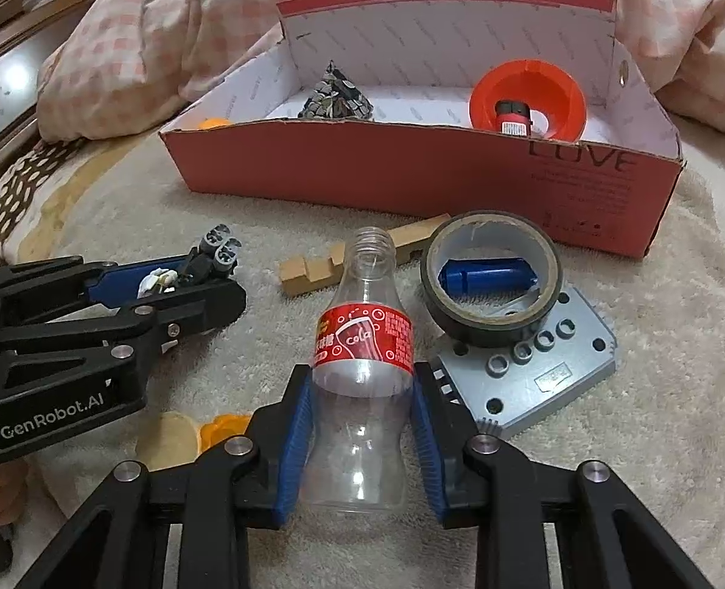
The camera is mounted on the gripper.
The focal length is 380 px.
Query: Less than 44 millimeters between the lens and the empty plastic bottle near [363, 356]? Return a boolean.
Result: false
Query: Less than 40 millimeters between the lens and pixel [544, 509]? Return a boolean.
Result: false
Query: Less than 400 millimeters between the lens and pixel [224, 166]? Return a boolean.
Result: true
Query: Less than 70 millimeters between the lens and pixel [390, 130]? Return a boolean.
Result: false
